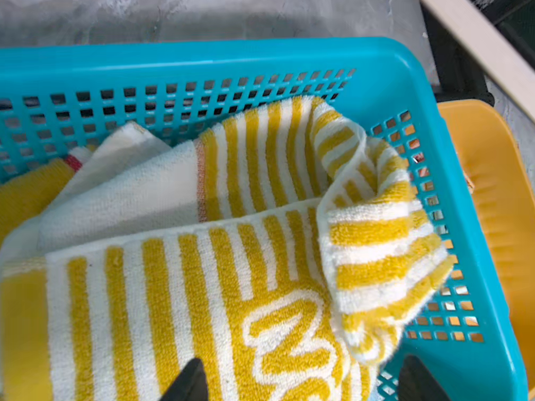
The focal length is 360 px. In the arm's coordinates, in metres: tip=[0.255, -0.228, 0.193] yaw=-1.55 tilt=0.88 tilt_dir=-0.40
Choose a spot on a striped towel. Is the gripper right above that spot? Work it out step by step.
Striped towel: at (187, 283)
Spot straight below the gripper: (230, 336)
Gap right in the picture ≈ -0.020 m
Gap up in the picture ≈ 0.021 m
Picture right, in the arm's axes = (cos(yaw), sin(yaw)) = (cos(-1.55), sin(-1.55)) = (0.021, -1.000)
Picture up, in the arm's axes = (-sin(yaw), cos(yaw)) = (1.000, 0.021)
Move = gap right × picture right + gap up × picture up = -0.020 × (0.021, -1.000) + 0.021 × (1.000, 0.021) = (0.021, 0.020) m
New position = tip + move = (0.255, -0.228) + (0.021, 0.020) = (0.276, -0.208) m
Distance to move = √(0.021² + 0.020²) = 0.029 m
Lined up (within 0.02 m)? 0.029 ≥ 0.02, so no
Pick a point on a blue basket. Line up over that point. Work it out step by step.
Blue basket: at (131, 61)
Spot straight below the gripper: (230, 336)
Gap right in the picture ≈ -0.056 m
Gap up in the picture ≈ 0.117 m
Picture right, in the arm's axes = (cos(yaw), sin(yaw)) = (cos(-1.55), sin(-1.55)) = (0.021, -1.000)
Picture up, in the arm's axes = (-sin(yaw), cos(yaw)) = (1.000, 0.021)
Move = gap right × picture right + gap up × picture up = -0.056 × (0.021, -1.000) + 0.117 × (1.000, 0.021) = (0.116, 0.058) m
New position = tip + move = (0.255, -0.228) + (0.116, 0.058) = (0.371, -0.170) m
Distance to move = √(0.116² + 0.058²) = 0.130 m
Lined up to begin with (within 0.02 m)? 0.130 ≥ 0.02, so no
